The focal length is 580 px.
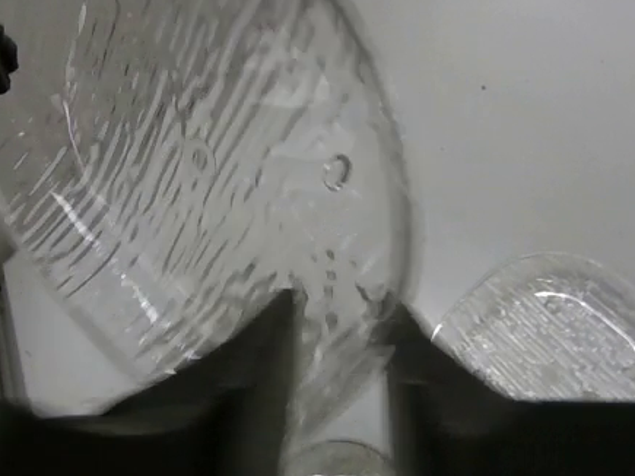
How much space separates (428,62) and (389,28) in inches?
3.09

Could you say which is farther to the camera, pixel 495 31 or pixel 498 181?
pixel 495 31

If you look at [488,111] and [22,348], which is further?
[22,348]

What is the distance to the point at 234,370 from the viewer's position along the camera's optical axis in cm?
9.1

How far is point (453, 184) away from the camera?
0.454 meters

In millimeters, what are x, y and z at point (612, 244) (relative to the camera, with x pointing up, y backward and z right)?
(-5, -370, 198)

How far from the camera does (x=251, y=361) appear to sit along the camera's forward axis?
0.312 ft

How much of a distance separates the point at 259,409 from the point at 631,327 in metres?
0.323

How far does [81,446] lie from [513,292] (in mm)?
378

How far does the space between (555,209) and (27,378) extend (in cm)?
52.1

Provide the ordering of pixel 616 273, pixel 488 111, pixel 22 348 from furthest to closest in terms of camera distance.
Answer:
pixel 22 348 > pixel 488 111 > pixel 616 273

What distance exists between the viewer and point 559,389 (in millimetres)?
344

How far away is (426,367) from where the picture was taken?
91mm

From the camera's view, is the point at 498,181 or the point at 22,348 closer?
the point at 498,181

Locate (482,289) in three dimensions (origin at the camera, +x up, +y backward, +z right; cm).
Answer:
(-3.7, -40.0, 11.7)

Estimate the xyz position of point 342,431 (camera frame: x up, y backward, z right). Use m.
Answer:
(-0.135, -0.401, 0.018)

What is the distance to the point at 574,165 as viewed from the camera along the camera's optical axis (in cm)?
41.1

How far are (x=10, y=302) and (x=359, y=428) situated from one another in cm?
46.3

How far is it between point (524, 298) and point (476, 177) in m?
0.111

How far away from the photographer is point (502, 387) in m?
0.361

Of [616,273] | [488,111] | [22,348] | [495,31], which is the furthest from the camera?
[22,348]

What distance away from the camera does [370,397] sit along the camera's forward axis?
1.322ft

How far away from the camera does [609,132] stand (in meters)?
0.410
